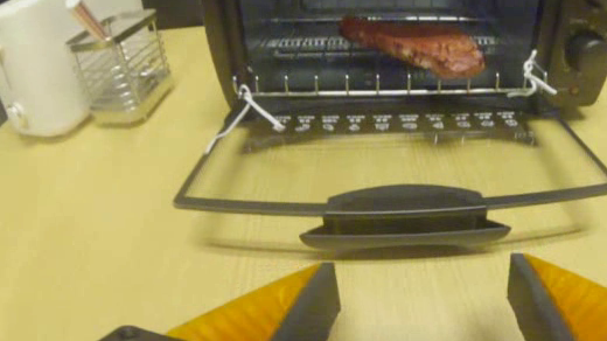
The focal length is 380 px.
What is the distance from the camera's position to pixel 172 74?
0.514m

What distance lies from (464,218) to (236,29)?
10.09 inches

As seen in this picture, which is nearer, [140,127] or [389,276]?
[389,276]

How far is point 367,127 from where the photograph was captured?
353 millimetres

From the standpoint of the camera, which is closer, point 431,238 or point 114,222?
point 431,238

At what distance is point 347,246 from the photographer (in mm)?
228

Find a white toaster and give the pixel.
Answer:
(44, 44)

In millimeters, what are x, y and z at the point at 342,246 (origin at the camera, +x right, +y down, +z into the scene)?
(22, 54, 229)

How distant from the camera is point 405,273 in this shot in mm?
231

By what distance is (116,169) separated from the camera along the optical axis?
0.361 m

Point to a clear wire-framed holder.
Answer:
(121, 65)

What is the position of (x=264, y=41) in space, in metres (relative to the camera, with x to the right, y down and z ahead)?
(-0.049, -0.157, 0.389)

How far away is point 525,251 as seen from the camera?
0.222 m

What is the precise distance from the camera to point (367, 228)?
229 mm

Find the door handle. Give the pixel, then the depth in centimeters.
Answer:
(405, 215), 21.6 centimeters

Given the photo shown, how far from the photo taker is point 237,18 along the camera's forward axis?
30.3 cm

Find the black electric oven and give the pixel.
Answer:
(418, 8)

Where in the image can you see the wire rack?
(375, 47)

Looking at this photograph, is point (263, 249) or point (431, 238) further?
point (263, 249)

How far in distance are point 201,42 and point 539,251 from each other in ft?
1.983

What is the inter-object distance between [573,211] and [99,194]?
1.383 ft

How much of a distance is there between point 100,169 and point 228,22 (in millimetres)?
222
